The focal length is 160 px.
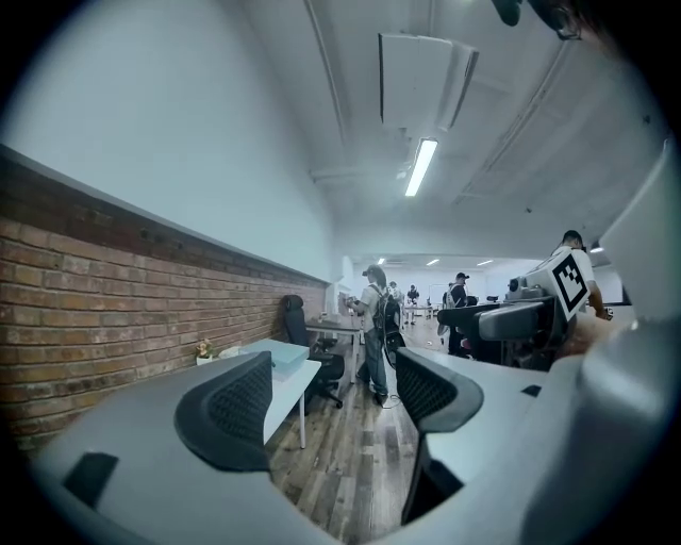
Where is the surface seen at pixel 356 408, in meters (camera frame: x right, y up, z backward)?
(0.219, -1.379, -1.339)

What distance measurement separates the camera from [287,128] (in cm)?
125.0

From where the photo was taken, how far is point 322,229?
105.19 inches

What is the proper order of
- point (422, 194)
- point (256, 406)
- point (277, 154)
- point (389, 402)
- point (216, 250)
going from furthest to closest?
point (422, 194) > point (389, 402) > point (277, 154) > point (216, 250) > point (256, 406)

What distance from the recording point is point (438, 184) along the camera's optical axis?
2.456 meters

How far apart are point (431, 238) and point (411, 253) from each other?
1.934 feet

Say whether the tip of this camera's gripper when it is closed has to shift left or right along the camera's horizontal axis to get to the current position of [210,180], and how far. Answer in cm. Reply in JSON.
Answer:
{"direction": "left", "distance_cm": 61.3}

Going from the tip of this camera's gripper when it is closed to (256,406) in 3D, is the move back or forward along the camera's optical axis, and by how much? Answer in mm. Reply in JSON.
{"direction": "back", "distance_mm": 46}

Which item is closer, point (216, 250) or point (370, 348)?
point (216, 250)

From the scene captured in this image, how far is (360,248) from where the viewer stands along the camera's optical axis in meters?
3.512

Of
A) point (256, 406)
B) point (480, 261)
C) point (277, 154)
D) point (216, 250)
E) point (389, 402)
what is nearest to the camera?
point (256, 406)

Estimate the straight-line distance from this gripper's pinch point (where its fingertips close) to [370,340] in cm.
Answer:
187.8

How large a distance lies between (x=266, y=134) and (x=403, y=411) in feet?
9.057

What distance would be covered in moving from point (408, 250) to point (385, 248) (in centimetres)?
49.3

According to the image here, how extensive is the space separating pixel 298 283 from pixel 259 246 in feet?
3.505

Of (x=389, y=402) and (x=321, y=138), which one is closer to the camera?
(x=389, y=402)

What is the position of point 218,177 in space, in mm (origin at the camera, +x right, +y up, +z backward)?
(-595, 487, -644)

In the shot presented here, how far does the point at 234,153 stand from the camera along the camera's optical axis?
71.4cm

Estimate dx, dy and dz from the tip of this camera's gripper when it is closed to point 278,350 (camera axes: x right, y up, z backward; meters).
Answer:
(-0.312, -0.365, -0.673)

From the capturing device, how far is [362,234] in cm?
353.3

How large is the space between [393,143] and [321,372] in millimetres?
2875

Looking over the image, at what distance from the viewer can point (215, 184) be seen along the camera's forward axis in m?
0.635

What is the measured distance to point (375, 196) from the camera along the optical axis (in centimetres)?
295.3

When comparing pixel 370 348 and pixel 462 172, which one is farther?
pixel 462 172

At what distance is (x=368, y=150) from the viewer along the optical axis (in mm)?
1940

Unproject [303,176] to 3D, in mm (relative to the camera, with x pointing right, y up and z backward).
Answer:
(-384, 1173, -1770)

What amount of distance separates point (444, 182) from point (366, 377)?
345.5 cm
